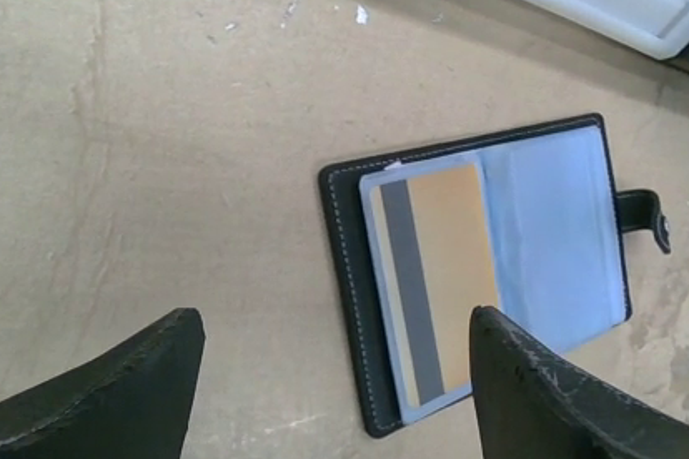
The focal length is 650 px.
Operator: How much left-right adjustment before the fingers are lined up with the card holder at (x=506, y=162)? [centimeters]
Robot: Should be 6.7 cm right.
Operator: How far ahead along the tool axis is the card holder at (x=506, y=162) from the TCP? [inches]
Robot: About 4.6 in, forward only.
